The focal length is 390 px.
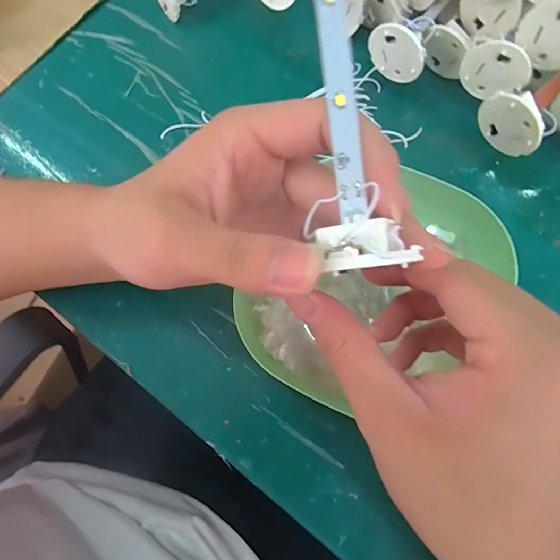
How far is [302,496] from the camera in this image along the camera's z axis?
0.218 m

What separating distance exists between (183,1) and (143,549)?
0.431 m

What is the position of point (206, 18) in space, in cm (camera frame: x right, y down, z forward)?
(-5.8, -20.6, 31.0)

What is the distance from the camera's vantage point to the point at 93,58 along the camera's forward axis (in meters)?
0.304

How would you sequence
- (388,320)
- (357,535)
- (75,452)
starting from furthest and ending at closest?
1. (75,452)
2. (357,535)
3. (388,320)

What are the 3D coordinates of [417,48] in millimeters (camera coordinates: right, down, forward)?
(84, -141, 240)

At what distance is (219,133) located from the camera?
0.143 metres

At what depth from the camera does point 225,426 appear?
22.8 centimetres

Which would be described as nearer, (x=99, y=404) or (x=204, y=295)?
(x=204, y=295)

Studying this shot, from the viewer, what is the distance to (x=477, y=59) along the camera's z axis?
236mm

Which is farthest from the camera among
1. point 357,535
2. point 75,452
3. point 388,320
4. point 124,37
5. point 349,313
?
point 75,452

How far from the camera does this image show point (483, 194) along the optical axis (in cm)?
25.8

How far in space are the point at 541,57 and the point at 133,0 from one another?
30.3 cm

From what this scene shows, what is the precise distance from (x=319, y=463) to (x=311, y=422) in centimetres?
2.2

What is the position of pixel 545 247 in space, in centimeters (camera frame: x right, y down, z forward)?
(16.6, -2.0, 24.6)

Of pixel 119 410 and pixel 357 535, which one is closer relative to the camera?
pixel 357 535

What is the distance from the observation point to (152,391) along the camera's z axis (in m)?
0.235

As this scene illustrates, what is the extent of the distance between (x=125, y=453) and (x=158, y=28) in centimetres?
40.5

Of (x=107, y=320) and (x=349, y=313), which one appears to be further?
(x=107, y=320)

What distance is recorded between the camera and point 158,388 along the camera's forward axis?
0.235 metres

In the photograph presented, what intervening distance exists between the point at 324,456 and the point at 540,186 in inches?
8.62

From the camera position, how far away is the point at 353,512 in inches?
8.41

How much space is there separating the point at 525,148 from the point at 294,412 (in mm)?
201
